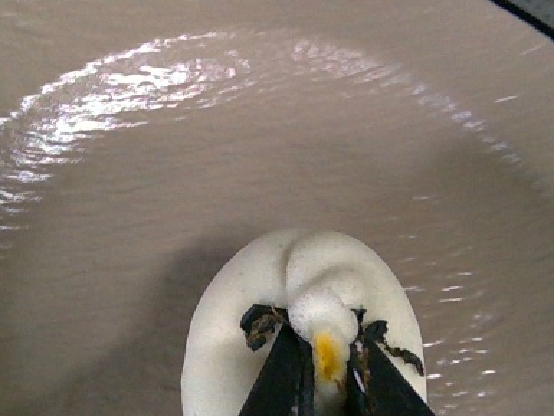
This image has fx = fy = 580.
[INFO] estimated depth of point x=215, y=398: 94 millimetres.
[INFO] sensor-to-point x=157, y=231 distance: 148 millimetres.
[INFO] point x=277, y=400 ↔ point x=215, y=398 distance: 22 millimetres.
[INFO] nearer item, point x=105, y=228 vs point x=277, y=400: Point x=277, y=400.
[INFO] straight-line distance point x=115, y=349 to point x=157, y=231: 32 millimetres.
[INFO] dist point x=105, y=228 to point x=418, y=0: 107 millimetres.
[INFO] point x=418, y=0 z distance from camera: 164 millimetres.
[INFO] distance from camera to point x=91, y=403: 127 millimetres.
